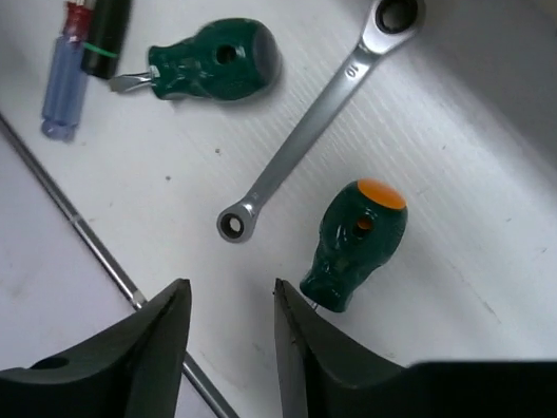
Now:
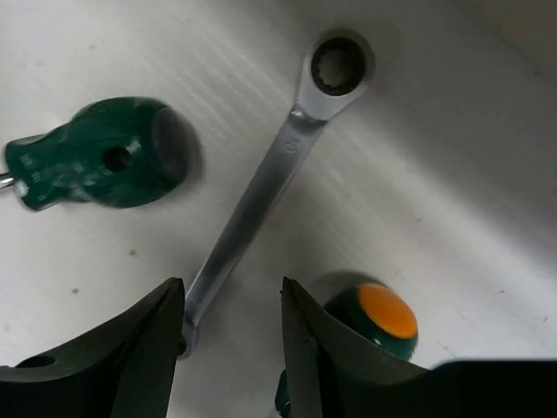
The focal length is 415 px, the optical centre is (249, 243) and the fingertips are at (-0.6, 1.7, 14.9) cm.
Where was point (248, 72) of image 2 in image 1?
[330, 15]
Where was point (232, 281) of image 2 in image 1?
[287, 183]
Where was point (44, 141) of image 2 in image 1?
[177, 46]
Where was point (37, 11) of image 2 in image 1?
out of view
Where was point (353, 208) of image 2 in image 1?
[393, 132]
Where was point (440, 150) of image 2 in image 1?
[468, 89]
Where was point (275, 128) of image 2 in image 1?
[342, 58]
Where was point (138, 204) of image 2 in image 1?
[233, 99]
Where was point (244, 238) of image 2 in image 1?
[303, 148]
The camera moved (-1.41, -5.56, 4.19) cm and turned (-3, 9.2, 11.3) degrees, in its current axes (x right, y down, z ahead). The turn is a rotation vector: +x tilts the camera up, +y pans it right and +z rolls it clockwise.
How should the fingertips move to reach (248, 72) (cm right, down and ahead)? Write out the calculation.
Match in image 1: (330, 15)
Lens distortion: small
With the camera's turn undone = (330, 15) rotated by (3, -9.2, -11.3) degrees = (215, -17)
Shift in y = -17 - 72 = -89 px
Pixels from centre = -17 - 243 = -260 px
Depth = (focal length · move down - pixels from centre · move ahead) / shift = (415 · (-5.56) - (-260) · 4.19) / (-89) = (-2307.4 - (-1089.4)) / (-89) = -1218 / (-89) = 13.7 cm
Right of the camera = (x - centre x) · depth / focal length = (248 - 249) · 13.7 / 415 = 0.0 cm
Down from the camera = (y - centre y) · depth / focal length = (72 - 243) · 13.7 / 415 = -5.6 cm
From the fingertips = (right, down, depth) - fingertips = (0.0, -5.6, 13.7) - (-0.6, 1.7, 14.9) = (0.6, -7.3, -1.2) cm
Between the fingers? no
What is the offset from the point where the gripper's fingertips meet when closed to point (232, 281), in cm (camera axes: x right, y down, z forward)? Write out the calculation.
Match in image 1: (287, 183)
Lens distortion: small
With the camera's turn undone = (287, 183) rotated by (3, -9.2, -11.3) degrees = (206, 161)
Shift in y = 161 - 281 = -120 px
Pixels from centre = 161 - 243 = -82 px
Depth = (focal length · move down - pixels from centre · move ahead) / shift = (415 · (-5.56) - (-82) · 4.19) / (-120) = (-2307.4 - (-343.58)) / (-120) = -1963.82 / (-120) = 16.4 cm
Right of the camera = (x - centre x) · depth / focal length = (232 - 249) · 16.4 / 415 = -0.7 cm
Down from the camera = (y - centre y) · depth / focal length = (281 - 243) · 16.4 / 415 = 1.5 cm
From the fingertips = (right, down, depth) - fingertips = (-0.7, 1.5, 16.4) - (-0.6, 1.7, 14.9) = (-0.1, -0.2, 1.5) cm
Between the fingers? maybe
